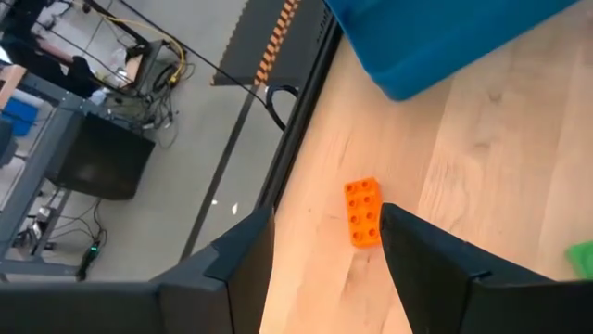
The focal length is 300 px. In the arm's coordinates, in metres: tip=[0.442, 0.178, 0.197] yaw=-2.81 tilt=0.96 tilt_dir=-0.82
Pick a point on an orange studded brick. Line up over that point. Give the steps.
Orange studded brick: pixel (364, 212)
Where the gripper would land: (425, 285)
Offset right in the image ≈ -0.040 m
Offset up in the image ≈ 0.067 m
Image right, in the arm's axes = (cos(yaw), sin(yaw)) = (cos(-2.81), sin(-2.81)) = (-0.946, -0.326)
Image up, in the arm's axes = (-sin(yaw), cos(yaw)) = (0.326, -0.946)
Move = offset right × image right + offset up × image up = -0.040 × (-0.946, -0.326) + 0.067 × (0.326, -0.946) = (0.060, -0.050) m
New position = tip + move = (0.442, 0.178) + (0.060, -0.050) = (0.502, 0.128) m
Distance to move = √(0.060² + (-0.050)²) = 0.078 m
Lined up already (within 0.02 m)? 0.078 ≥ 0.02, so no
